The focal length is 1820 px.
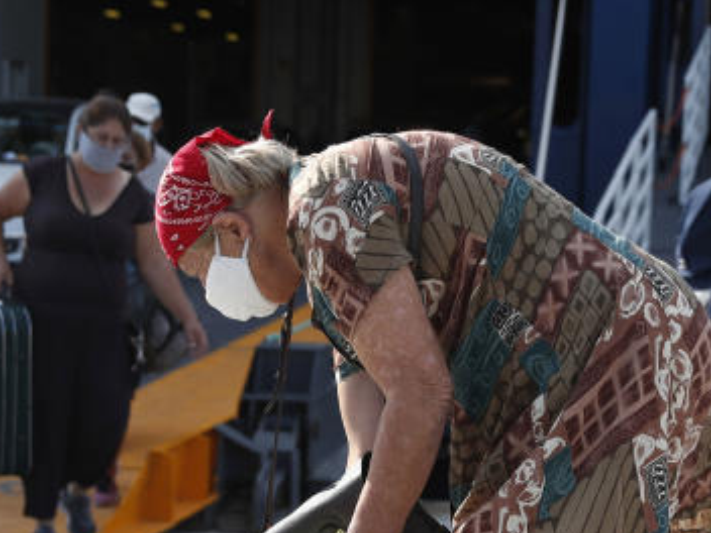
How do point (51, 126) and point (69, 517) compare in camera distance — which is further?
point (51, 126)

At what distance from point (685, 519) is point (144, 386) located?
6.81 metres

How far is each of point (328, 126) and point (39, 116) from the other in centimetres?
1983

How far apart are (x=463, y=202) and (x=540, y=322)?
0.25 metres

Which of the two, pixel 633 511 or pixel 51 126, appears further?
pixel 51 126

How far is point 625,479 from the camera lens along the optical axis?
3.11 m

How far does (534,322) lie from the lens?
3109mm

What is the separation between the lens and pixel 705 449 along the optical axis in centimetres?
354

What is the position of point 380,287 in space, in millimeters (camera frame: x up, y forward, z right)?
(-34, 2927, 41)

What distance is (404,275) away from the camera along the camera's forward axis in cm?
295

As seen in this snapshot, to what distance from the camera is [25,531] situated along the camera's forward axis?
284 inches

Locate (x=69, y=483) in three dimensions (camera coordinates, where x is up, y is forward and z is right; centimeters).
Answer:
(-83, 691, -109)

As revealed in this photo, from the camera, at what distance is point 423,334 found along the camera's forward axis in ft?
9.60

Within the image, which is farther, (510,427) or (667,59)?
(667,59)

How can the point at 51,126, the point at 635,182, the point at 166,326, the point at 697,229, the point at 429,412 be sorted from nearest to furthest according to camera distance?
the point at 429,412 → the point at 697,229 → the point at 166,326 → the point at 635,182 → the point at 51,126

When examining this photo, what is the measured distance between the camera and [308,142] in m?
33.8

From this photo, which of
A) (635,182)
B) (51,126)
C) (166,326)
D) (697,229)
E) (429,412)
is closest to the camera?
(429,412)

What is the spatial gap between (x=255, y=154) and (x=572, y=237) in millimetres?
564

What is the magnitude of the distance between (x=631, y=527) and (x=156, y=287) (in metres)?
4.20

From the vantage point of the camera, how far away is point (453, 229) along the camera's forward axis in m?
3.05

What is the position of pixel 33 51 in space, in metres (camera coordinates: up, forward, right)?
(2.64, 22.63, -3.96)

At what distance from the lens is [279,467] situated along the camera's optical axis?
8.33 metres

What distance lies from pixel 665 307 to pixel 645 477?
11.9 inches
